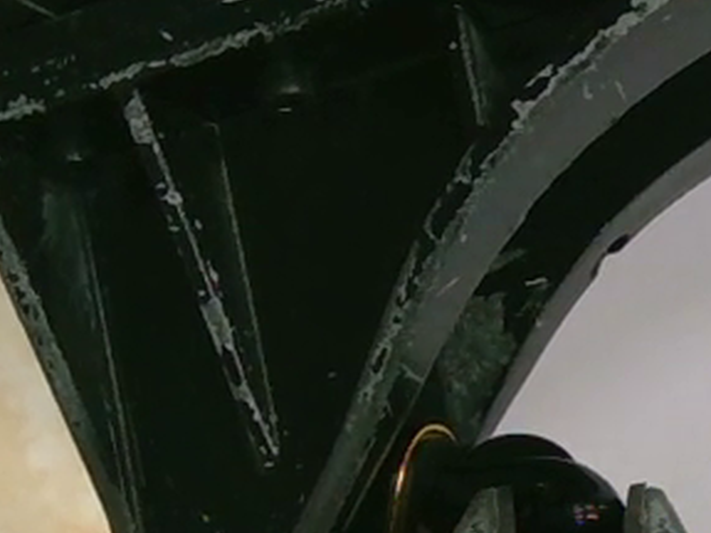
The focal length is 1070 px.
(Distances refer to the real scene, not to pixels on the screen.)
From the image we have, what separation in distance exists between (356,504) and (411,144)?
0.149 ft

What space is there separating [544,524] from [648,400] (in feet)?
1.870

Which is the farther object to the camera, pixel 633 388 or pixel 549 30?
pixel 633 388

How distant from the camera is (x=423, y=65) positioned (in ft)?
0.428

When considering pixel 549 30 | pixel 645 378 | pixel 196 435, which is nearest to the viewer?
pixel 549 30

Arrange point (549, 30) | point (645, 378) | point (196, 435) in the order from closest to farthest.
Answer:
point (549, 30) < point (196, 435) < point (645, 378)

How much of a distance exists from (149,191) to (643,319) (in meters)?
0.606

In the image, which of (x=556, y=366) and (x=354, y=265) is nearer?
(x=354, y=265)

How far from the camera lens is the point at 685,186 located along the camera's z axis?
0.163 metres

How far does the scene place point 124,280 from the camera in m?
0.145

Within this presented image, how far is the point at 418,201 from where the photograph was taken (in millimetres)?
130

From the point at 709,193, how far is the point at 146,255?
2.083 ft

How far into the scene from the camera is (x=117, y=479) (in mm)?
143

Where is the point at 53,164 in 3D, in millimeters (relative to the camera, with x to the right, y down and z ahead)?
(-36, -12, 145)

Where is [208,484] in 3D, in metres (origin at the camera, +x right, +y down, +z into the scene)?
(-0.018, 0.028, 0.140)

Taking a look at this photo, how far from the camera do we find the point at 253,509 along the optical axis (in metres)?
0.137

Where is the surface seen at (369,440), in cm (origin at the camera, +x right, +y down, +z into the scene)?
(0.2, 2.1, 13.1)

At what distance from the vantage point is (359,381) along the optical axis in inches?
5.20

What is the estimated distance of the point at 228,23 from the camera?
128mm

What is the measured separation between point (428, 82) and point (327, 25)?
0.013 m

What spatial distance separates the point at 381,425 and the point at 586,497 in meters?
0.030

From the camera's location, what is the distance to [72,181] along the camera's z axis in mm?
146

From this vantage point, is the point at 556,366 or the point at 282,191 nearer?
the point at 282,191
